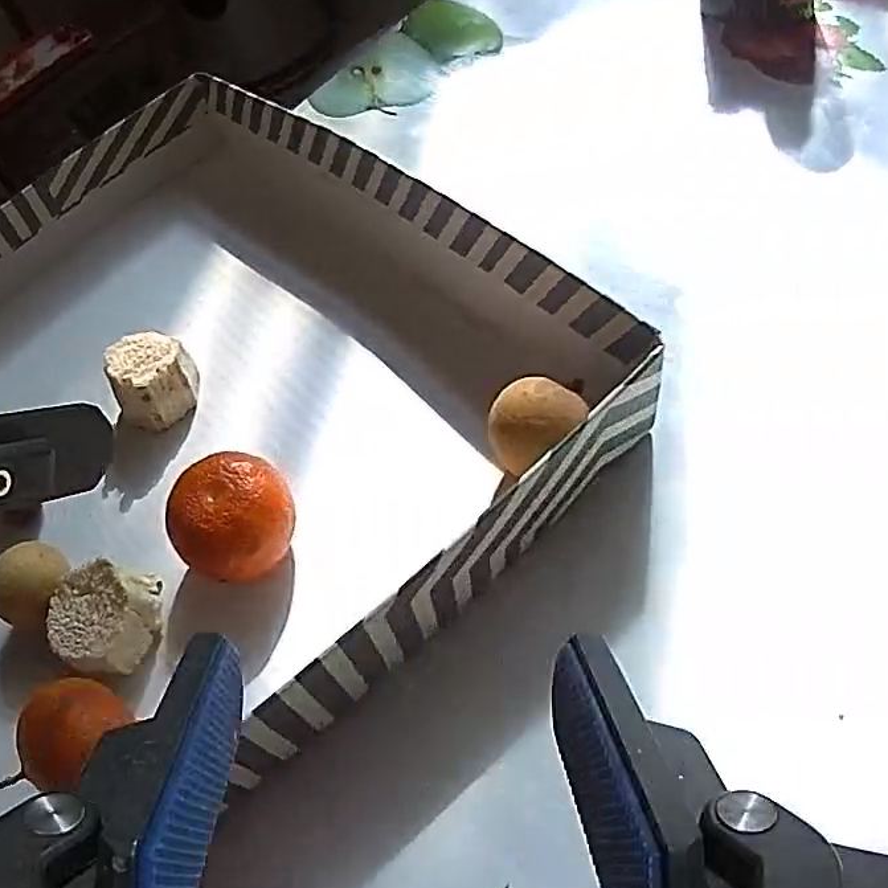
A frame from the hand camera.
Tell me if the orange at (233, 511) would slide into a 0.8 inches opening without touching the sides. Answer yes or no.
No.
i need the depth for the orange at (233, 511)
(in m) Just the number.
0.197
